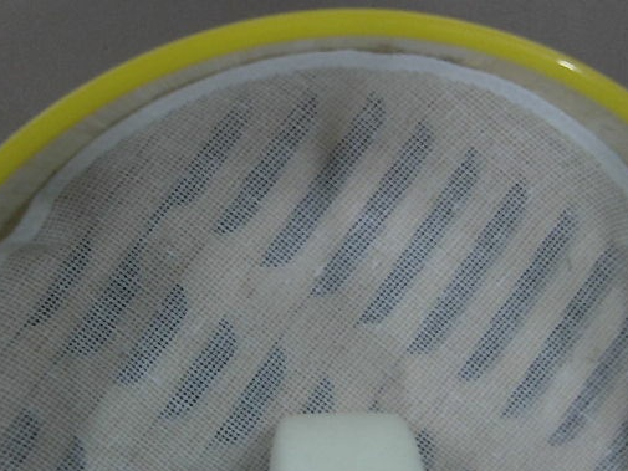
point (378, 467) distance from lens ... 12.4 cm
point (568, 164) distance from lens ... 15.2 cm
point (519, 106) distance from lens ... 14.3 cm
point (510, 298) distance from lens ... 16.2 cm
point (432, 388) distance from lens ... 16.1 cm
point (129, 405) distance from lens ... 15.5 cm
